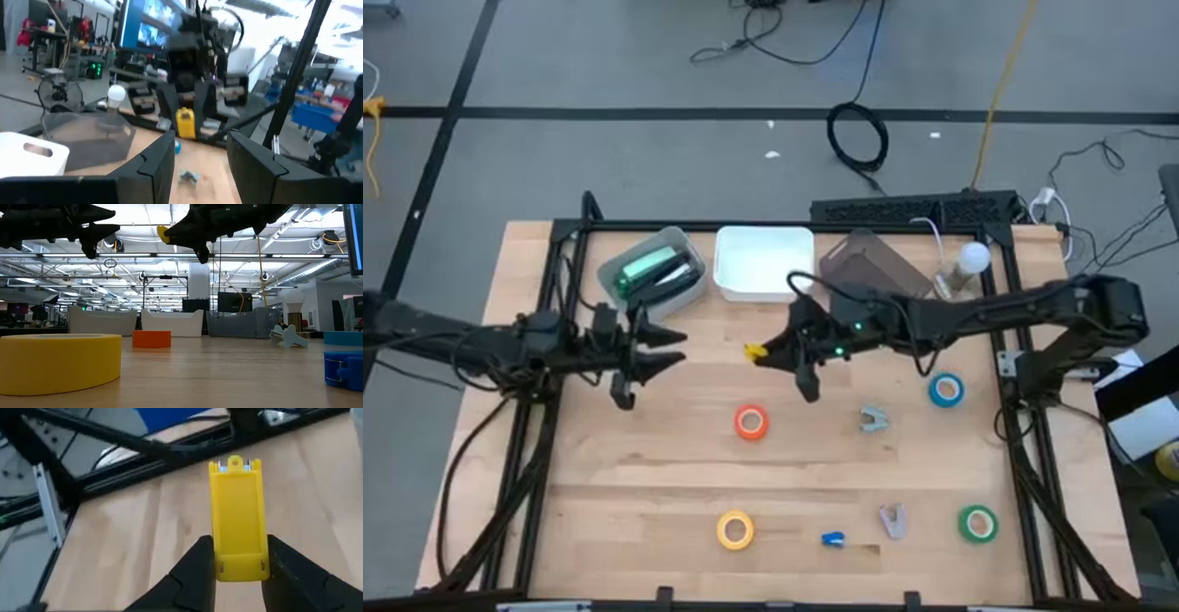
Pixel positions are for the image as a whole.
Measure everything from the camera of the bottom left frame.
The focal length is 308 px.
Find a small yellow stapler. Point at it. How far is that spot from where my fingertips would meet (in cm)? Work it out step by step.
Where the fingertips would meet: at (235, 546), depth ≈ 10.9 cm
Small yellow stapler: at (237, 516), depth ≈ 9.3 cm
Ahead = object depth − fingertip depth = 9.3 − 10.9 = -1.6 cm
Right of the fingertips ≈ -0.1 cm
Down from the fingertips ≈ -1.2 cm
Straight-line distance = √(ahead² + right² + down²) = √((-1.6)² + (-0.1)² + (-1.2)²) = 2.0 cm
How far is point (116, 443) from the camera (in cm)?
51.9
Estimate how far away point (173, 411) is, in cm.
213.3
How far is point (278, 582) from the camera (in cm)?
8.1
